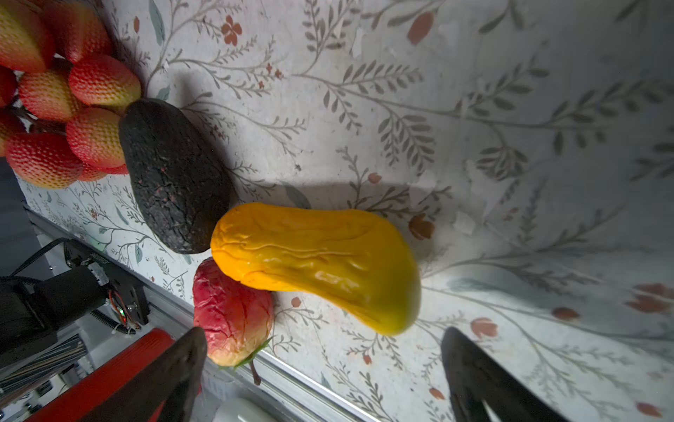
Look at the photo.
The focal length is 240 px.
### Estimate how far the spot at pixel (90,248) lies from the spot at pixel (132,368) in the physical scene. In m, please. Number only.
0.199

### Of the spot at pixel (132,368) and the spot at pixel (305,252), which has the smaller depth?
spot at pixel (305,252)

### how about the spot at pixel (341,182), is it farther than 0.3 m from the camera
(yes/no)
no

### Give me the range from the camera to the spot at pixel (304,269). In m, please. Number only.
0.103

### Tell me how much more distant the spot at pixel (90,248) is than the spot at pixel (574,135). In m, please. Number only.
0.277

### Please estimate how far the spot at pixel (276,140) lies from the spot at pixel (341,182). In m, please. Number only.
0.046

